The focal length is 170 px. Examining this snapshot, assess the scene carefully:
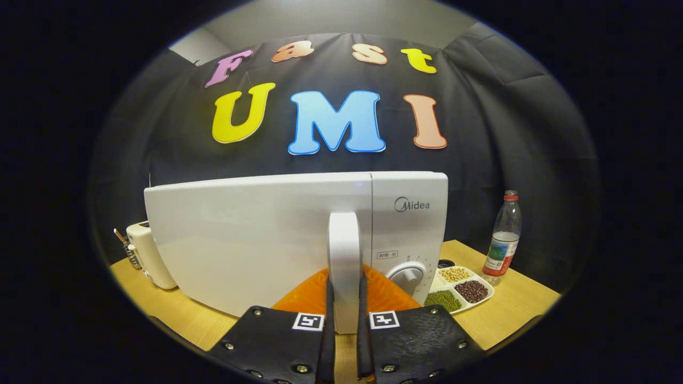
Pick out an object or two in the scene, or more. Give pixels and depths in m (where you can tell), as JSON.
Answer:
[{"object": "wooden table", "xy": [512, 314]}, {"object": "small white appliance", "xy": [145, 255]}, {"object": "clear water bottle", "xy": [504, 239]}, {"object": "white microwave", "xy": [410, 213], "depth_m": 0.130}]

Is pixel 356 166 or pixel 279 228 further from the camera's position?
pixel 356 166

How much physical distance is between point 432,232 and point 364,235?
6.0cm

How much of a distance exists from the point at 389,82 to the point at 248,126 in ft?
2.015

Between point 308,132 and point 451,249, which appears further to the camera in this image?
point 308,132

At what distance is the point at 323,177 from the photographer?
0.406 ft

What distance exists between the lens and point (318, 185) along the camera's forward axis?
0.123 meters

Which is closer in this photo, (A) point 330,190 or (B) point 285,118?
(A) point 330,190

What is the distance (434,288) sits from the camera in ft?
0.818

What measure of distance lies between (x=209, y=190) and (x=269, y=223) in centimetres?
6.9

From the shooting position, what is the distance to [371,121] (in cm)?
56.5

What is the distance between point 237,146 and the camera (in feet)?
1.770

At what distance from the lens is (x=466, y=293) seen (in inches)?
8.21

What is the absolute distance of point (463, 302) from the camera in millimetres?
186

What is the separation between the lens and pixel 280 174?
55.4 cm

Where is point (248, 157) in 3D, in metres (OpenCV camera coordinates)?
(-0.354, -0.172, 0.545)

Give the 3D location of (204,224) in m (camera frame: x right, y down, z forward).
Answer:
(-0.135, 0.028, 0.123)

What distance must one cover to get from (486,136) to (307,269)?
34.27 inches
